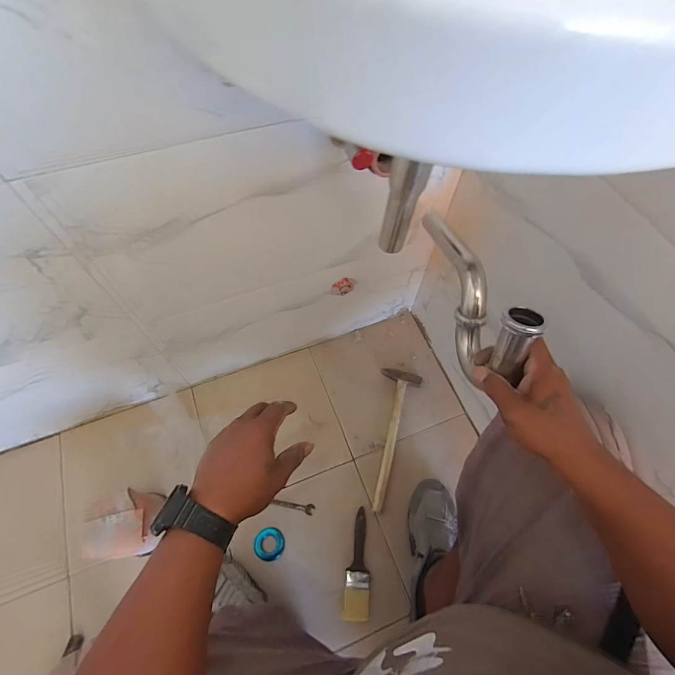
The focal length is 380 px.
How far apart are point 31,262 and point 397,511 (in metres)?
0.763

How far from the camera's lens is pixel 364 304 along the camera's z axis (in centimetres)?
91.9

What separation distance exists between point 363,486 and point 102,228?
675 mm

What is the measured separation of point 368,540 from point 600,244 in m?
0.667

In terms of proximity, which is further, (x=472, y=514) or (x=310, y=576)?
(x=310, y=576)

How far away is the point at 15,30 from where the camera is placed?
304 millimetres

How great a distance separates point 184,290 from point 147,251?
0.111 meters

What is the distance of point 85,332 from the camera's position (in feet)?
2.032

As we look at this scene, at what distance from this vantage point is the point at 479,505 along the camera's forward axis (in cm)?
50.6

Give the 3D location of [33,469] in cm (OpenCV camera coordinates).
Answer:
(-66.7, 28.8, 82.6)

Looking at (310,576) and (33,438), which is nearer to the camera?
(310,576)

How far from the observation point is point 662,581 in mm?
314

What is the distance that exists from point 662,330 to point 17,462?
1.174 metres

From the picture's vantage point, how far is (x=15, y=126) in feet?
1.166

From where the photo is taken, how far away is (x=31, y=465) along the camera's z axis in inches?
32.59

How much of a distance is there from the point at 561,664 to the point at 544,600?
0.432 ft

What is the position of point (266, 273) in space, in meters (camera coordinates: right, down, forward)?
(-0.127, -0.115, 0.677)

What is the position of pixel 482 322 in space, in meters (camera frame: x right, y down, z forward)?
(0.182, -0.019, 0.475)

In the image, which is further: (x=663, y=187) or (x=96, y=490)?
(x=96, y=490)

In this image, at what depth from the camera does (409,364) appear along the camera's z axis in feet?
3.134

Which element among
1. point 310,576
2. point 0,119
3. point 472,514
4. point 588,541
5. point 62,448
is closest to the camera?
point 0,119

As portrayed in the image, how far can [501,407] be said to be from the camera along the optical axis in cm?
38.3

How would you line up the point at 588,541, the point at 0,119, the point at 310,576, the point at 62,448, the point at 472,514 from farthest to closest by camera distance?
the point at 62,448 → the point at 310,576 → the point at 472,514 → the point at 588,541 → the point at 0,119
